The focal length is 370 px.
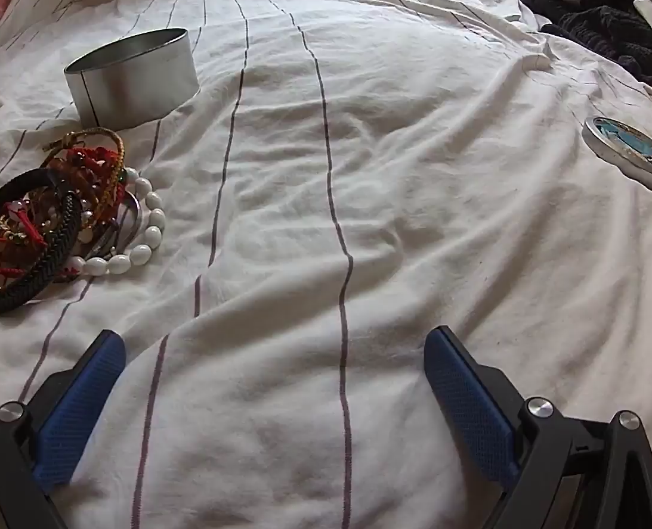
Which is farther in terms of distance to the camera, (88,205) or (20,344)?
(88,205)

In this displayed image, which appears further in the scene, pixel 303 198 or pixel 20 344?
pixel 303 198

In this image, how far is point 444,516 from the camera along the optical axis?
78 mm

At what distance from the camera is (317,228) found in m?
0.149

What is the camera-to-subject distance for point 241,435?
0.286 ft

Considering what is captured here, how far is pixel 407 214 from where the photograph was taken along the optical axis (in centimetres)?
15.4

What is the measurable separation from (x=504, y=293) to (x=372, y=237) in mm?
56

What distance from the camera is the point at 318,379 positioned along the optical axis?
10.2cm

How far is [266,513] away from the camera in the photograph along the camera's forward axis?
0.077 m

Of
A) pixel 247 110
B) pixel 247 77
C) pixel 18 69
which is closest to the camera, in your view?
pixel 247 110

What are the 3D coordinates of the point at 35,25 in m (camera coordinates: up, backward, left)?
(0.477, -0.443, 0.571)

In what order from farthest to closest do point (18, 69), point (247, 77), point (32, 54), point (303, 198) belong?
point (32, 54), point (18, 69), point (247, 77), point (303, 198)

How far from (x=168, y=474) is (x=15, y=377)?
59 mm

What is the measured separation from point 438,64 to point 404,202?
0.183 meters

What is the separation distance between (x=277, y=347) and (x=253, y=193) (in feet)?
0.278

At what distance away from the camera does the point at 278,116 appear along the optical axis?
0.664 ft

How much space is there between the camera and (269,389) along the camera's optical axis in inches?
3.83

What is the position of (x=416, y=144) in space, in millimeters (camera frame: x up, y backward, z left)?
(66, -195, -52)

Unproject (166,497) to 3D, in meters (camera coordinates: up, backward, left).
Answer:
(-0.059, -0.072, 0.037)

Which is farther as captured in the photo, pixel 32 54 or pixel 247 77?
pixel 32 54

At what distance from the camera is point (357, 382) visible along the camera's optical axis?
104 mm

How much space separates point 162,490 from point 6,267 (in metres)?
0.118

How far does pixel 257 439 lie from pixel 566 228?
0.146 meters
